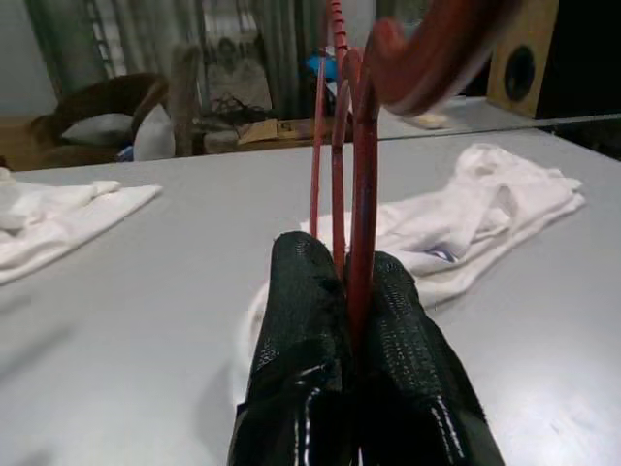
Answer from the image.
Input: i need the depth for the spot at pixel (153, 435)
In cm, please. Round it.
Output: 23 cm
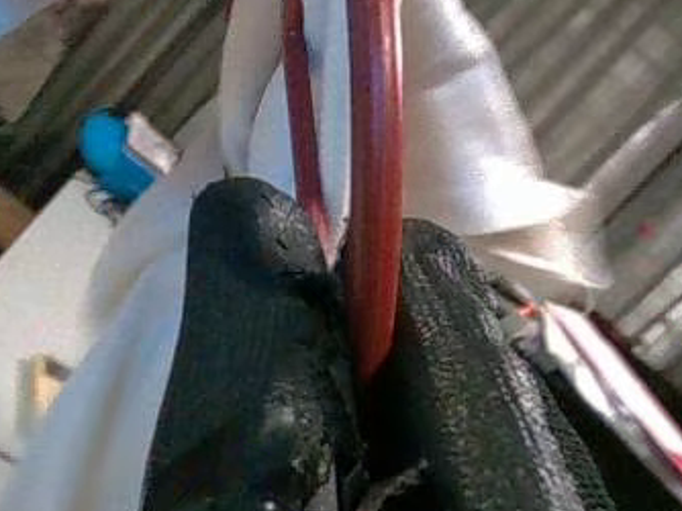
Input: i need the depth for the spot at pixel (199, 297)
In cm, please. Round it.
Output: 7 cm
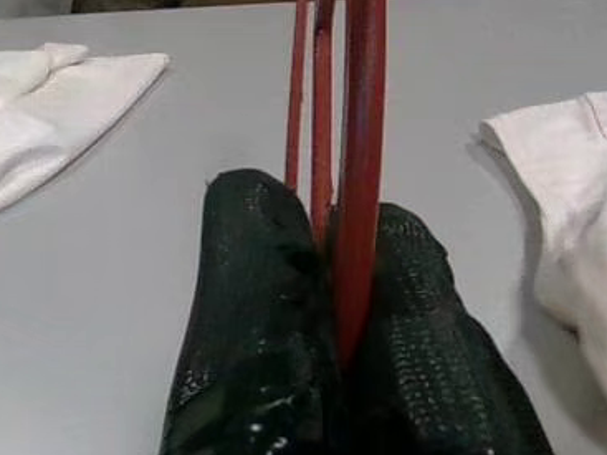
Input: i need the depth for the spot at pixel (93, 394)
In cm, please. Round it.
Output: 25 cm
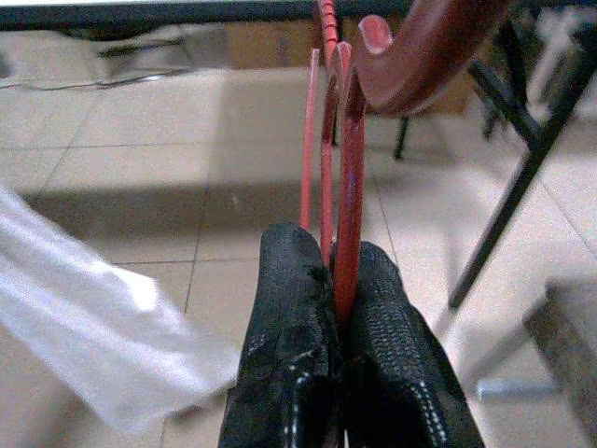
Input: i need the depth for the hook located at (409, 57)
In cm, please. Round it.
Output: 5 cm
